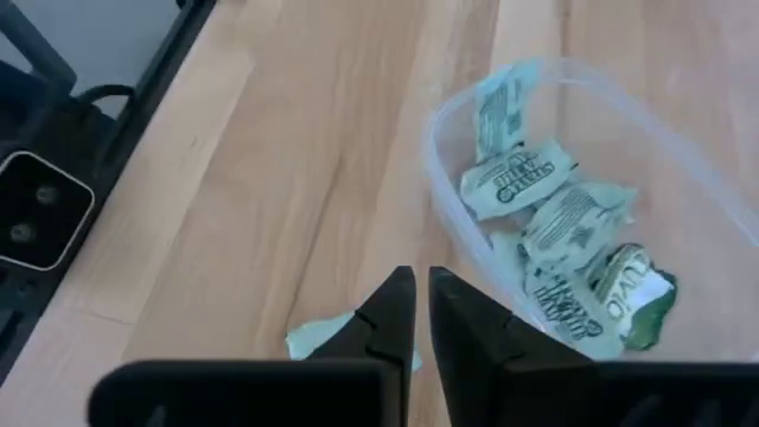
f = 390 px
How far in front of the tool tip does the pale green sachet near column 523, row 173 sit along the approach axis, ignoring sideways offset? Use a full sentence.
Along the gripper's pointing direction, the pale green sachet near column 523, row 173 lies ahead of the fingertips by 94 mm.

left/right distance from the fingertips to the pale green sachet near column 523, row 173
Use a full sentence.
For the fingers to line up with the pale green sachet near column 523, row 173, the hand should shift 61 mm right.

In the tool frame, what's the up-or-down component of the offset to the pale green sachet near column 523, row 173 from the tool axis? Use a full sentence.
From the hand camera's perspective, the pale green sachet near column 523, row 173 is offset from the gripper centerline by 7 mm up.

